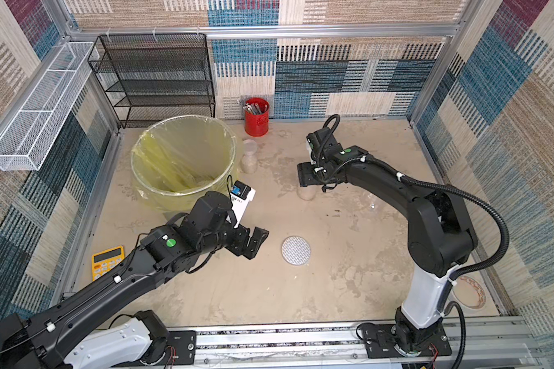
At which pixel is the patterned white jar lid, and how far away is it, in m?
(295, 250), 0.893 m
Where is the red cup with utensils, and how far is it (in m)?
(256, 109), 1.058 m
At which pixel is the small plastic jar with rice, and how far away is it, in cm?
(248, 163), 104.2 cm
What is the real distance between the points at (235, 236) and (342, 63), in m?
0.734
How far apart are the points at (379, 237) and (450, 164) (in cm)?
38.6
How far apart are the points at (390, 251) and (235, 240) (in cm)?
50.6
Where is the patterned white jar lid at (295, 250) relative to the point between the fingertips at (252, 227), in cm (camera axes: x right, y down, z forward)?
12.4, 10.0, 13.5
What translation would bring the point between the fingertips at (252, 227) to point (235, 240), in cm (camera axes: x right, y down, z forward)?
-3.4, 0.5, -9.8
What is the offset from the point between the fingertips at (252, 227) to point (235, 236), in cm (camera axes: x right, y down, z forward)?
-3.5, -0.5, -9.9
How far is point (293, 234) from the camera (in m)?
0.928
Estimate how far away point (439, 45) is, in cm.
102.8
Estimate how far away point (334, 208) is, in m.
0.991
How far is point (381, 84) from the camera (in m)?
1.160
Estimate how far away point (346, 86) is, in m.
1.168
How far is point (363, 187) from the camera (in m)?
0.650
